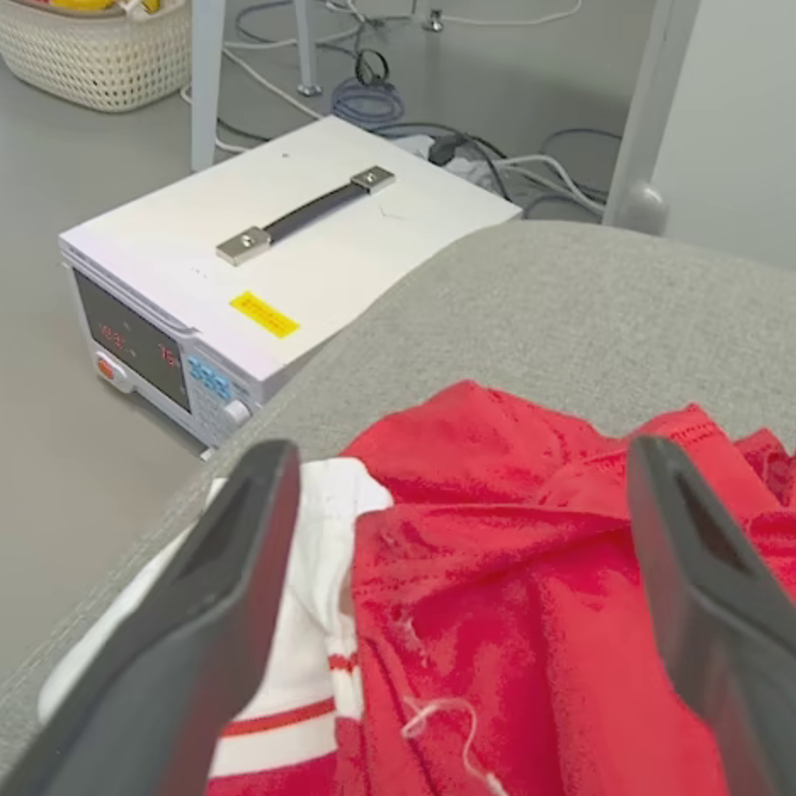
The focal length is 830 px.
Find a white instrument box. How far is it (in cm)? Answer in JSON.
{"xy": [269, 257], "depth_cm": 69.2}
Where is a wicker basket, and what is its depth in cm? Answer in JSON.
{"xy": [90, 21], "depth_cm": 107.4}
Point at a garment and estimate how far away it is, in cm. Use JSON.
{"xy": [536, 674], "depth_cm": 16.2}
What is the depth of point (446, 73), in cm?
139.0
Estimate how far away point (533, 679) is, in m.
0.162
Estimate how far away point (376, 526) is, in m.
0.177
